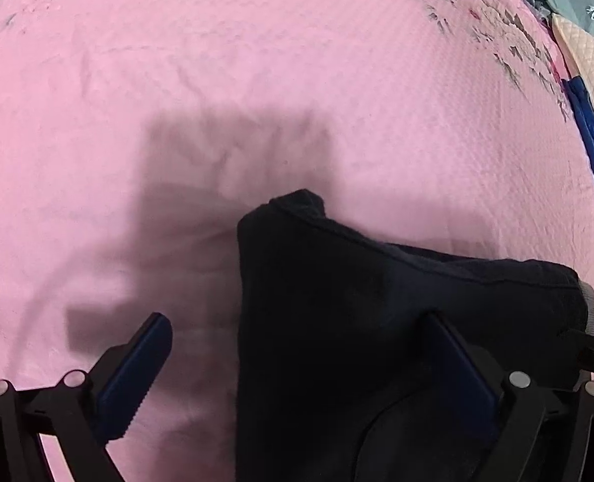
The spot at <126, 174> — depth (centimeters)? 12.5 cm
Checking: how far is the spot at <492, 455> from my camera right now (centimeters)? 4.1 cm
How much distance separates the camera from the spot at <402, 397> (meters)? 0.107 m
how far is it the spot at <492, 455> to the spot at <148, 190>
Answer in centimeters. 15.1 cm
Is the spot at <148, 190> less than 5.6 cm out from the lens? No
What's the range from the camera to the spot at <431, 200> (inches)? 6.8 in
